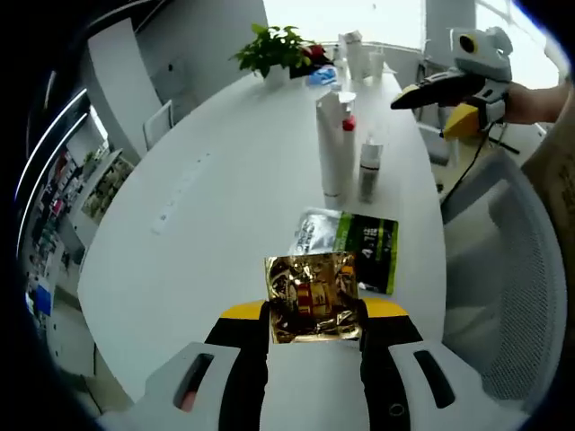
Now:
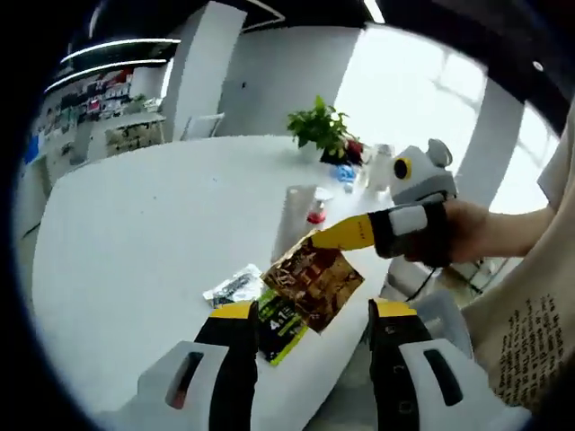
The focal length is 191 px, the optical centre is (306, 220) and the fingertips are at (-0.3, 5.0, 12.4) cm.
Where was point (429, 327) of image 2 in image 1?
[498, 190]
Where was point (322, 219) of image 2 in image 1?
[354, 123]
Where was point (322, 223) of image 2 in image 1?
[355, 127]
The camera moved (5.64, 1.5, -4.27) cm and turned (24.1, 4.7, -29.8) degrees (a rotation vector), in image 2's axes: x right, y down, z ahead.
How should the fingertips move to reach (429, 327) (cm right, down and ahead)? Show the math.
In image 1: (498, 190)
Lens distortion: noticeable, but triangulation still works here
Corrected for the turn = (498, 190) rotated by (-24.1, -4.7, 29.8) degrees = (460, 371)
Disparity in y = 371 − 327 = 44 px
Pixels from centre = 371 − 220 = 151 px
Depth = (focal length × move down − pixels from centre × move ahead) ÷ disparity = (191 × 1.5 − 151 × (-4.27)) ÷ 44 = (286.5 − (-644.77)) ÷ 44 = 931.27 ÷ 44 = 21.2 cm
Right of the camera ≈ 18.9 cm
Down from the camera ≈ 16.4 cm
From the fingertips = (right, down, depth) − fingertips = (18.9, 16.4, 21.2) − (-0.3, 5.0, 12.4) = (19.2, 11.4, 8.8) cm
Is that point where the fingertips would close? no
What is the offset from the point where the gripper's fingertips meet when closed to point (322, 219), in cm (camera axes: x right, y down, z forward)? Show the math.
In image 1: (354, 123)
Lens distortion: too large to triangulate
Estimated depth ≈ 32.2 cm
Right of the camera = (x − centre x) × depth ÷ focal length = (322 − 306) × 32.2 ÷ 191 = 2.7 cm
Down from the camera = (y − centre y) × depth ÷ focal length = (219 − 220) × 32.2 ÷ 191 = -0.2 cm
From the fingertips = (right, down, depth) − fingertips = (2.7, -0.2, 32.2) − (-0.3, 5.0, 12.4) = (3.0, -5.2, 19.8) cm
Is that point where the fingertips would close? no
